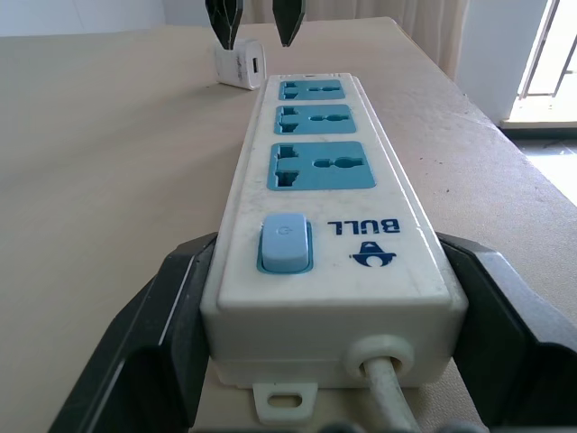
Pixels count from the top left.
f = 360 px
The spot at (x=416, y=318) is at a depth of 7.4 cm.
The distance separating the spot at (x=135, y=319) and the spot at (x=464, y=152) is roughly 19.9 cm.
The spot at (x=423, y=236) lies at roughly 8.8 cm from the camera.
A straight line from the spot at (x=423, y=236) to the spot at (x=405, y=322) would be 2.3 cm long.
